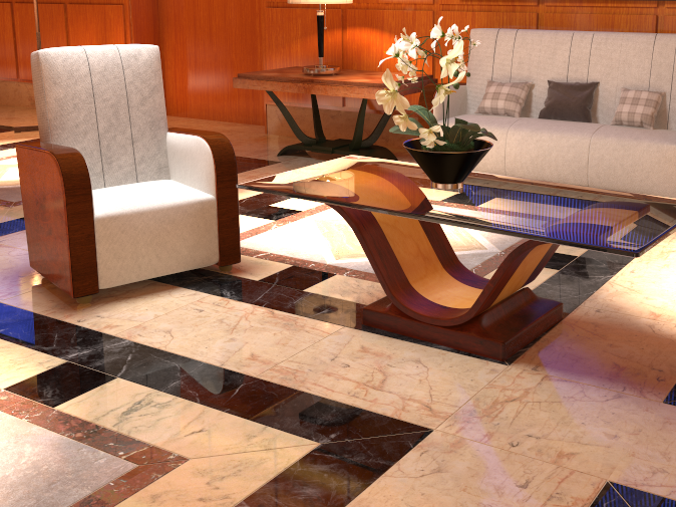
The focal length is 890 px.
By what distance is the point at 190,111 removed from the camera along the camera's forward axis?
27.3 feet

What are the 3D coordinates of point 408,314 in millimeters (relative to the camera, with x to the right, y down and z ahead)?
(251, 215, 3172)

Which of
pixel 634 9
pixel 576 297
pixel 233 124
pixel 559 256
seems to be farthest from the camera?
pixel 233 124

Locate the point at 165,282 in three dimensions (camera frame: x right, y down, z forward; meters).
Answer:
(-0.72, 0.12, 3.83)

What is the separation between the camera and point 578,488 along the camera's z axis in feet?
7.36

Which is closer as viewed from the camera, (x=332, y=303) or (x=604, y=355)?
(x=604, y=355)

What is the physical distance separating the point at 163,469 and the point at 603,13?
433 centimetres

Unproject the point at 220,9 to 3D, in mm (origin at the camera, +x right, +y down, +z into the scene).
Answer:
(-1048, -2159, 7812)

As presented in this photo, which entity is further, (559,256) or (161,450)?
(559,256)

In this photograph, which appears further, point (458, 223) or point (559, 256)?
point (559, 256)

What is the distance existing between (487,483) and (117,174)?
2.30m

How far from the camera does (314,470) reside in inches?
93.3

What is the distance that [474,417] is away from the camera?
261cm

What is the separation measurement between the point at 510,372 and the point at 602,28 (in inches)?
134

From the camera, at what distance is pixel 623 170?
4.93m

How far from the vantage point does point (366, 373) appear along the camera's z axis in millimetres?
2912

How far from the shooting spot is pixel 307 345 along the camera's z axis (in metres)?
3.14

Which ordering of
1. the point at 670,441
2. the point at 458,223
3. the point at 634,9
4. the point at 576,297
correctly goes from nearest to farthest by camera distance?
the point at 670,441 → the point at 458,223 → the point at 576,297 → the point at 634,9

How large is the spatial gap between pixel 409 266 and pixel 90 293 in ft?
4.10

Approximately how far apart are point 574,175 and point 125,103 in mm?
2612

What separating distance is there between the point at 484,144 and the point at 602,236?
2.66 feet

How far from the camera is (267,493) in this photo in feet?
7.46

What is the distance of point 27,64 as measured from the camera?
8.94 metres
